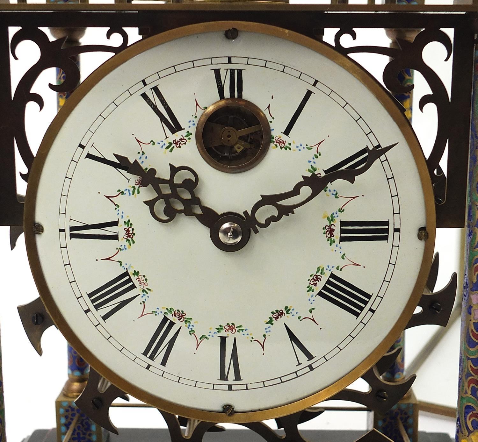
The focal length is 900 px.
Would you mind estimating how wide the white enamel clock dial at x=200, y=286 is? Approx. 0.149 m
Please compute the straight-line distance between the white enamel clock dial at x=200, y=286 and the center arbor nut at x=230, y=232. Approx. 0.024 m
Not the length, the width: how wide is the center arbor nut at x=230, y=232? Approx. 0.014 m
Looking at this photo, what's the depth of the center arbor nut at x=230, y=232? Approx. 0.324 m
